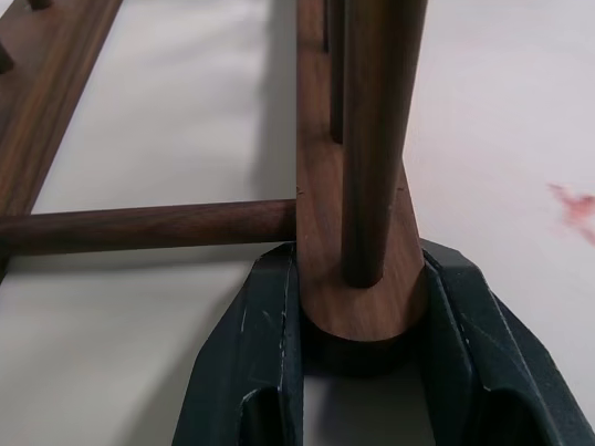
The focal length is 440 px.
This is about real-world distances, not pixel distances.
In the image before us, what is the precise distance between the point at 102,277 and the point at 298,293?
0.055m

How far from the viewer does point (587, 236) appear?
0.107 meters

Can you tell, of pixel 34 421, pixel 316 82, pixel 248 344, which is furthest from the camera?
pixel 316 82

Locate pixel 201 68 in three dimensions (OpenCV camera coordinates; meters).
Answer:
(-0.034, -0.055, 0.154)

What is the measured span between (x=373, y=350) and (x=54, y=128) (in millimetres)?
119

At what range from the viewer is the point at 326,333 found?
0.248ft

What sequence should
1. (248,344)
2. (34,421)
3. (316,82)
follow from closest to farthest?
1. (248,344)
2. (34,421)
3. (316,82)

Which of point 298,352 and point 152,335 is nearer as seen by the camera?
point 298,352

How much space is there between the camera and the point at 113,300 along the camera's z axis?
0.339 ft

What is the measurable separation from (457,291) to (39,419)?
83mm

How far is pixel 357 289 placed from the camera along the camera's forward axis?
8.0 cm

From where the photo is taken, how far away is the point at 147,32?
0.173 m

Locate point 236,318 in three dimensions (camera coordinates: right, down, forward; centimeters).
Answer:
(-1.0, 1.5, 7.0)

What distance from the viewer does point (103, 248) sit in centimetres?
9.8

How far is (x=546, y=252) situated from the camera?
10.5 centimetres

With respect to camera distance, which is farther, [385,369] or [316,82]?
[316,82]

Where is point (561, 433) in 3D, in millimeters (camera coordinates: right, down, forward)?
(34, 27, 55)

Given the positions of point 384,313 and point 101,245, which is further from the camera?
point 101,245

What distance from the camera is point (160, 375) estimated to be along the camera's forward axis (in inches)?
3.58

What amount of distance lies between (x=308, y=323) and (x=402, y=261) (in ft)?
0.070

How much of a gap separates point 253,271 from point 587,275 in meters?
0.080

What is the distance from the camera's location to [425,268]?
0.081 meters

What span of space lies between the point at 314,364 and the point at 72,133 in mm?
108
